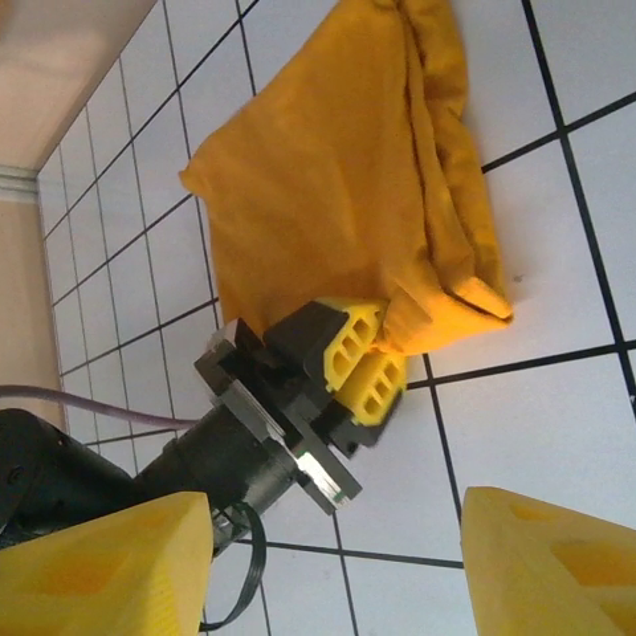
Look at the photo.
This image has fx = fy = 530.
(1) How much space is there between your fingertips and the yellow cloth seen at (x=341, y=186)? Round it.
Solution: 23 cm
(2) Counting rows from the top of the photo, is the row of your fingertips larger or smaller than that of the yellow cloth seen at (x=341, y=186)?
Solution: larger
